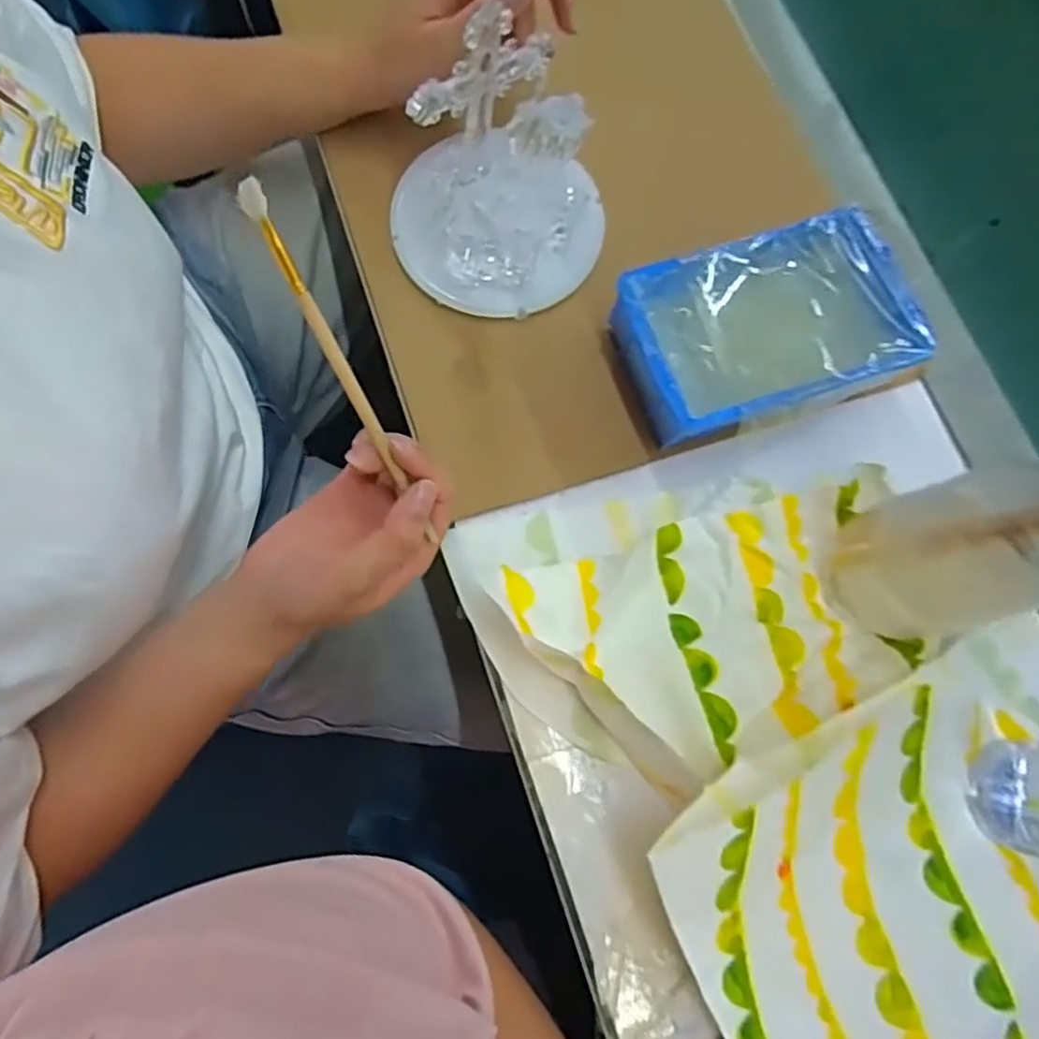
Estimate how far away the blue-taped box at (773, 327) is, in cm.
39.4
